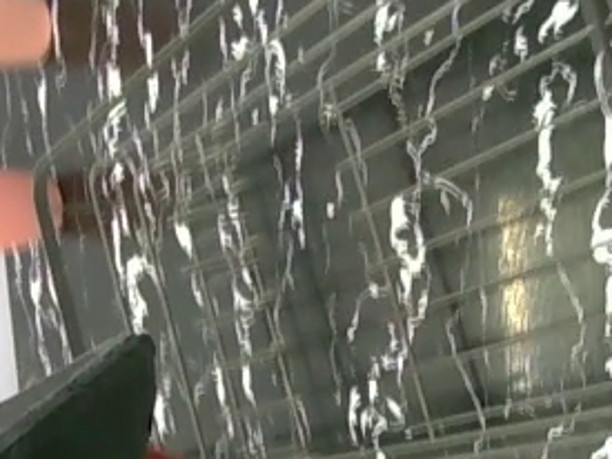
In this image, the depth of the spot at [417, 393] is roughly 49.8 centimetres.
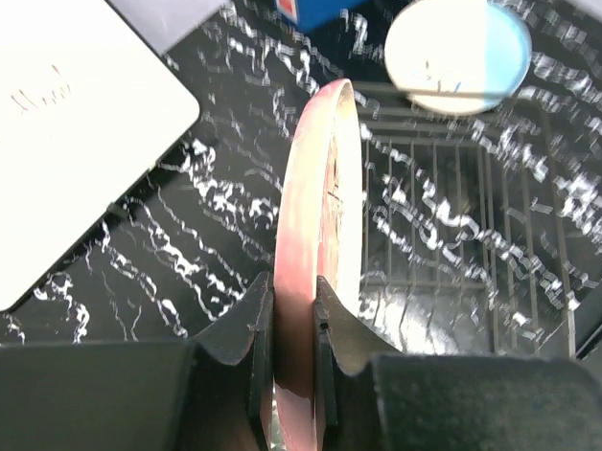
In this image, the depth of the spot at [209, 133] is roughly 57.1 centimetres.
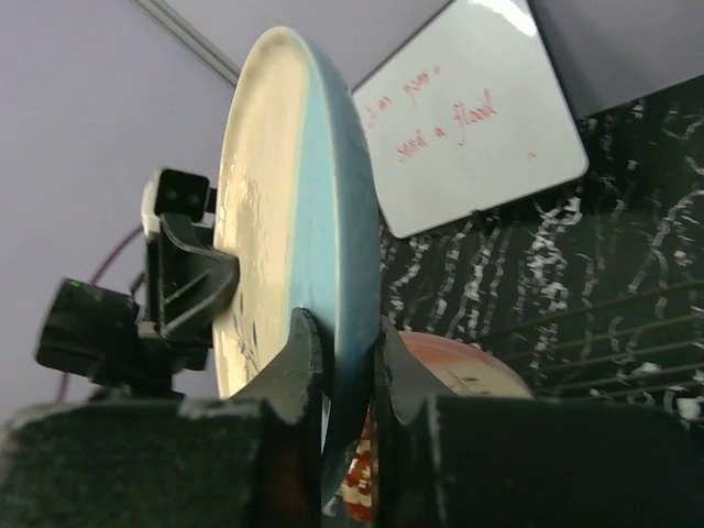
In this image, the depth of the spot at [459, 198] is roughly 71.7 centimetres.
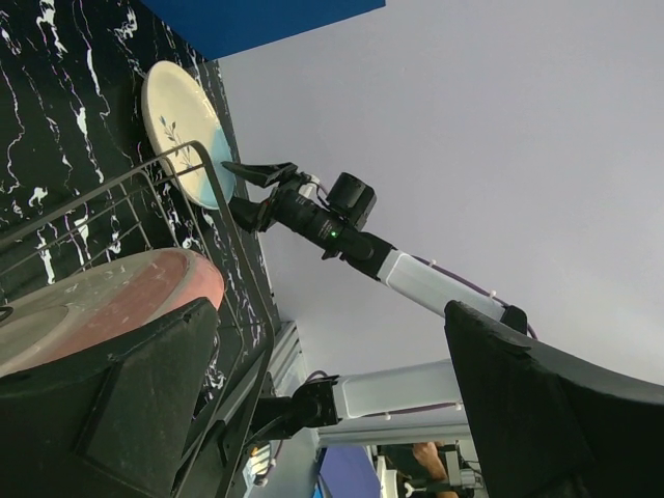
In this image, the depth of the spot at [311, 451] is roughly 88.4 centimetres.
